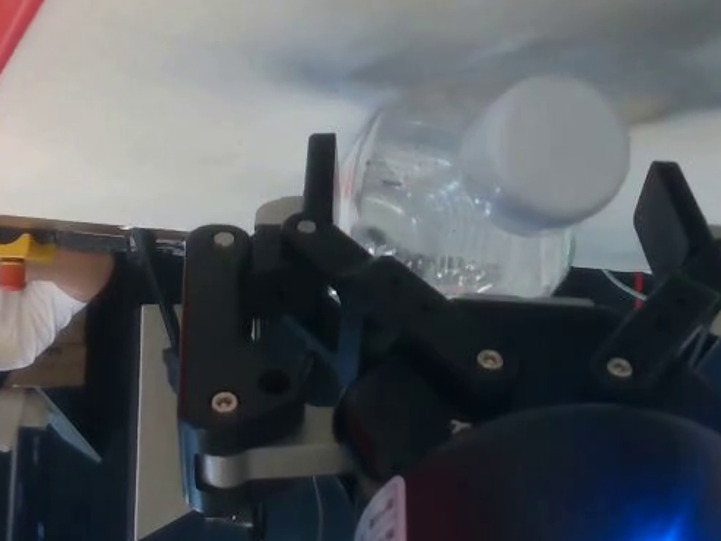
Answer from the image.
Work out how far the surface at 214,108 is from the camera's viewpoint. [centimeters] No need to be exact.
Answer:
28 centimeters.
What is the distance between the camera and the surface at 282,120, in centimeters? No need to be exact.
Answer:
29 centimeters.
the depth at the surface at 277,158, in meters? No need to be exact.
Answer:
0.36 meters.
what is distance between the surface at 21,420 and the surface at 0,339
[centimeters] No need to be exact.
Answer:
166 centimeters.
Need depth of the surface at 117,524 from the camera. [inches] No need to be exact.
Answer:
133 inches.
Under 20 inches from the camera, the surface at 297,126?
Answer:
Yes.
